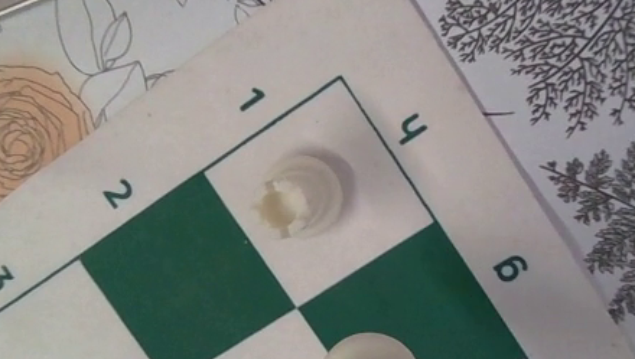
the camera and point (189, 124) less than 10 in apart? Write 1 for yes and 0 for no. 1
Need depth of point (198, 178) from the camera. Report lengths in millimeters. 142 mm
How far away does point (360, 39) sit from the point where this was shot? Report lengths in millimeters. 134 mm
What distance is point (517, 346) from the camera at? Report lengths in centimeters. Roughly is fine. 13 cm
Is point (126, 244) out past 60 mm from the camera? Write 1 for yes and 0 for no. 1
